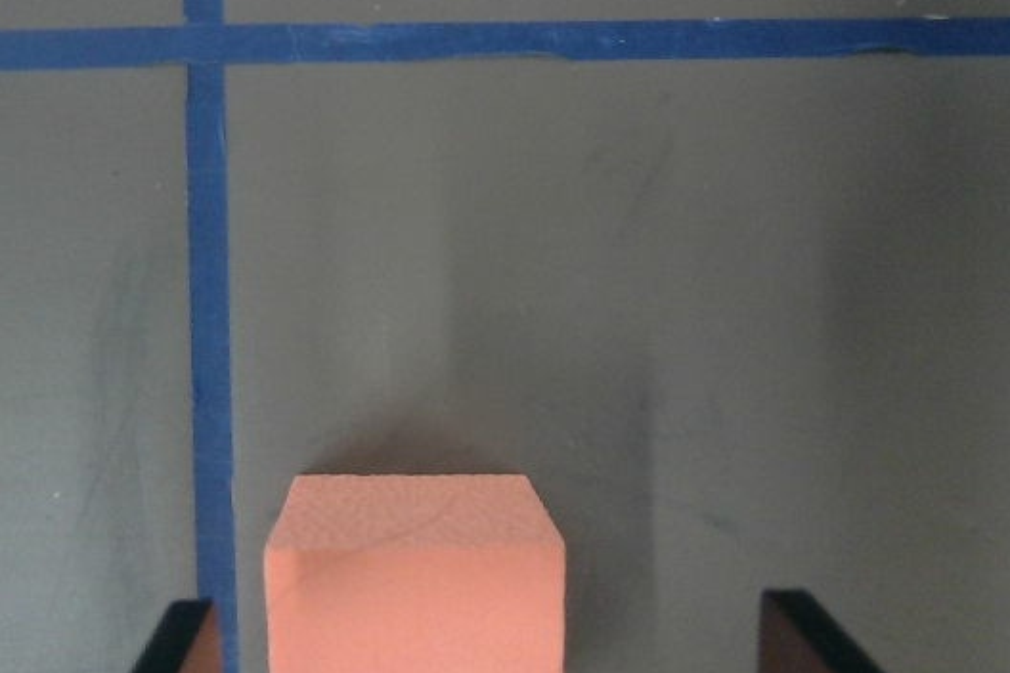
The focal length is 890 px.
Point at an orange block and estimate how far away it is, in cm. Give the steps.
Position in the image: (416, 589)
Endpoints: (269, 615), (563, 612)
Apparent size = sqrt((563 - 269)**2 + (615 - 612)**2) = 294 px
True size ~ 5.6 cm
Distance = focal length * true size / apparent size = 890 * 5.6 / 294 = 17.0 cm
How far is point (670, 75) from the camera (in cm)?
22.5
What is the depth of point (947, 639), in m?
0.23
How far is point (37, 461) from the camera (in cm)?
22.7
